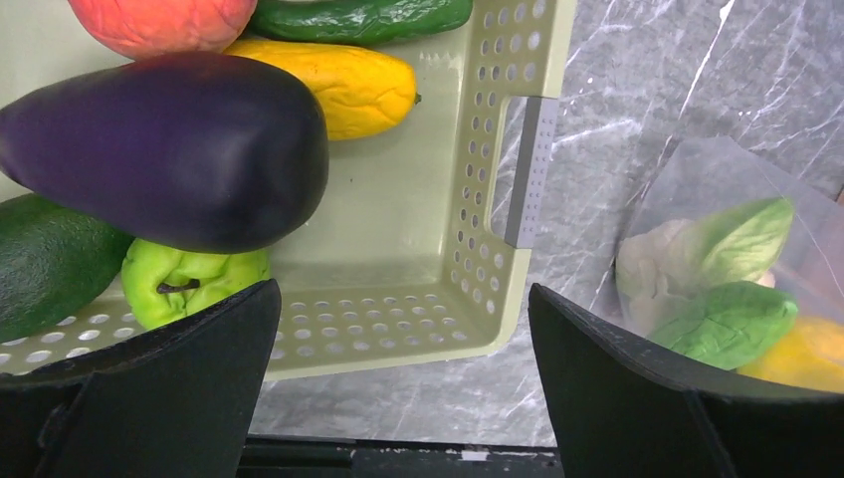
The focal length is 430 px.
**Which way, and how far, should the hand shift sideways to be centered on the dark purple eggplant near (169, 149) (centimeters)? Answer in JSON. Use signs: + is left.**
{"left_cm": 7.7}

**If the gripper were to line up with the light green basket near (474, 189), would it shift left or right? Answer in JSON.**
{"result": "right"}

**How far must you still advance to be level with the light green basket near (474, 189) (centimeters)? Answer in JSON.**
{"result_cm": 11.7}

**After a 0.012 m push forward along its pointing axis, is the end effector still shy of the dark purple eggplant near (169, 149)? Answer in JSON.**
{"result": true}

